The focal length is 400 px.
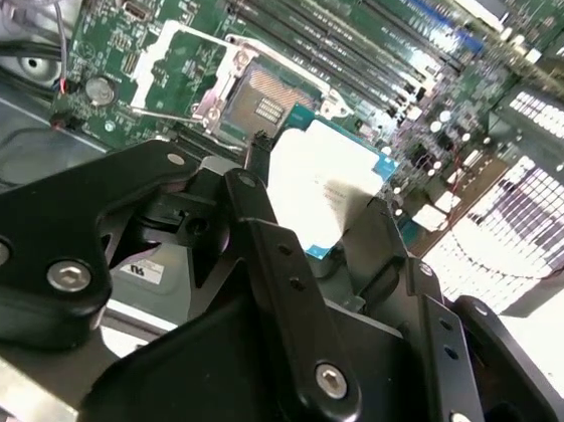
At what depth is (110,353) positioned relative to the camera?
0.066 meters

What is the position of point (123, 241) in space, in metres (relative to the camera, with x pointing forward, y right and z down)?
(0.100, -0.040, 0.008)

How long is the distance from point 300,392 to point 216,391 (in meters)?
0.013

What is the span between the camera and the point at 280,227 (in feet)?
0.316

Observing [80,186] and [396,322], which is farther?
[396,322]

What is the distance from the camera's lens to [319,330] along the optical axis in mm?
72

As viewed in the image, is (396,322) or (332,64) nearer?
(396,322)

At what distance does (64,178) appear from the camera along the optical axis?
8.3cm

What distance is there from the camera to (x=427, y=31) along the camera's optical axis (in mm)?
266

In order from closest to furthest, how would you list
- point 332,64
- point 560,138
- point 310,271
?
point 310,271, point 560,138, point 332,64

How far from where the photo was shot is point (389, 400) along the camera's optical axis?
0.074 m

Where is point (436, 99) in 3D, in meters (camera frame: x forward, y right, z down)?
(0.290, 0.113, -0.081)

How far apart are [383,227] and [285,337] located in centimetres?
8.1

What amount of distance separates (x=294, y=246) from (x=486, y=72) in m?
0.259

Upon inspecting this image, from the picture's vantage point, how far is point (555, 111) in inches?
9.38

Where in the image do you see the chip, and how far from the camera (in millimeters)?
(260, 103), 290 millimeters

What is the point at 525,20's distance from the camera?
263 millimetres

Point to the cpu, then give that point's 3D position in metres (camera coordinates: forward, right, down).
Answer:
(322,182), at (0.145, 0.015, -0.010)

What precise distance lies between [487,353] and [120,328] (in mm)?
173
